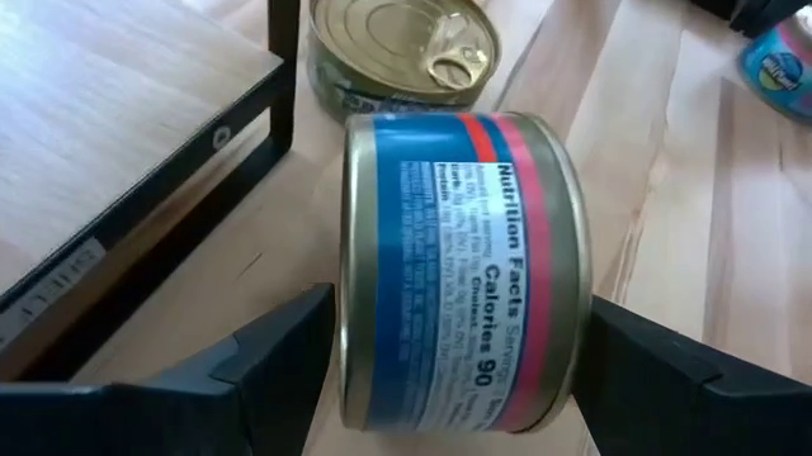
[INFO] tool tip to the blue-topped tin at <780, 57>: 331 millimetres
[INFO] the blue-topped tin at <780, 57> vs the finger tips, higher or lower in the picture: higher
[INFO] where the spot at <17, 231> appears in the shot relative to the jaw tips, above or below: above
